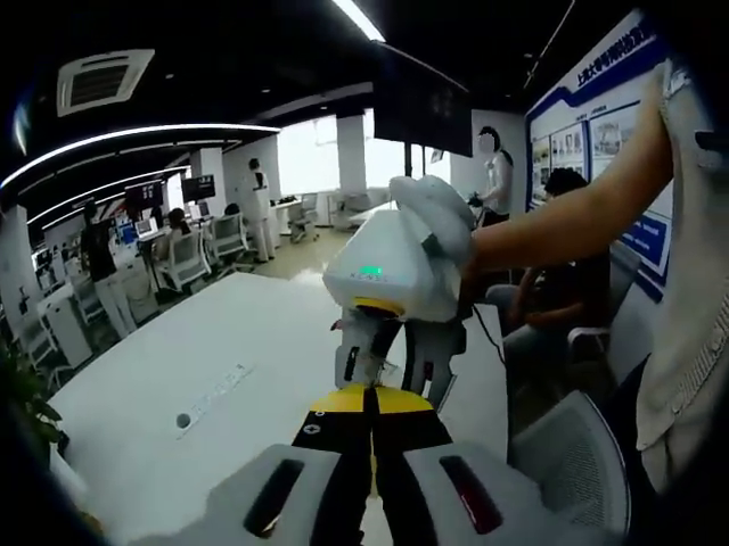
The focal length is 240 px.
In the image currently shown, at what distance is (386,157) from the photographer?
4472 millimetres

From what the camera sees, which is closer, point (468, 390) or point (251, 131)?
point (468, 390)

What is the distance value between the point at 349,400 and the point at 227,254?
332.5 centimetres

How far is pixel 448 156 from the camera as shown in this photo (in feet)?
13.076

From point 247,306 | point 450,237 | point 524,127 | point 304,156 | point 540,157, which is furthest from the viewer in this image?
point 304,156

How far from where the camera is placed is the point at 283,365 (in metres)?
0.520

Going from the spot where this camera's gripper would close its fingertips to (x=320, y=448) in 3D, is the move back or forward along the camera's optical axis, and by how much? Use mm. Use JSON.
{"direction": "back", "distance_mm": 68}

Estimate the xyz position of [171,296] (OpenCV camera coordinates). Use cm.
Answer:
(-248.7, 29.0, 225.4)

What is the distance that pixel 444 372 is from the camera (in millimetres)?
147

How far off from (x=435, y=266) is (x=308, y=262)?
3.489 metres

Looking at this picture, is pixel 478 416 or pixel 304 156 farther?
pixel 304 156

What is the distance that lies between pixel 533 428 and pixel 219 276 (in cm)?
337.4

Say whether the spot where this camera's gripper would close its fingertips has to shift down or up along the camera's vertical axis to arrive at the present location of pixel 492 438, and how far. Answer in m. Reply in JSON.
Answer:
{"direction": "down", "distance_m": 0.238}

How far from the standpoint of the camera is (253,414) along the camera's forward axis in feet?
1.237

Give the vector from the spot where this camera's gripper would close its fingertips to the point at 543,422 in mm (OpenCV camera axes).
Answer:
(277, 185, 123)

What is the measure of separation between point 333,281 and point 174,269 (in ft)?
8.582

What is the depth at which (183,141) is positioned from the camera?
3.694 meters

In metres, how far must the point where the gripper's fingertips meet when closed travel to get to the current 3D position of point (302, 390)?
0.403

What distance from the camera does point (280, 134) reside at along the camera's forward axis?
493.2 cm

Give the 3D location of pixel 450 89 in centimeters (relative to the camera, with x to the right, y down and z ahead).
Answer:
(33.5, -76.2, 73.8)

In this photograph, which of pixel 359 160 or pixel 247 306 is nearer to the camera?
pixel 247 306

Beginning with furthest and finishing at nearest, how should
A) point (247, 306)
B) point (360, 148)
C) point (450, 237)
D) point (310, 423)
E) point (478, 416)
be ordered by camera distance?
point (360, 148)
point (247, 306)
point (478, 416)
point (450, 237)
point (310, 423)

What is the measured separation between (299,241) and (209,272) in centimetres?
235.1

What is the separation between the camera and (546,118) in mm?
2178

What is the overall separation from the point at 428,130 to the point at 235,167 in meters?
6.756

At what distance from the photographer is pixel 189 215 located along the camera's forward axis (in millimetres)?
2800

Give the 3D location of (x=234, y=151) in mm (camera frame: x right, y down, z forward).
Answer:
(-3854, -3457, 5421)
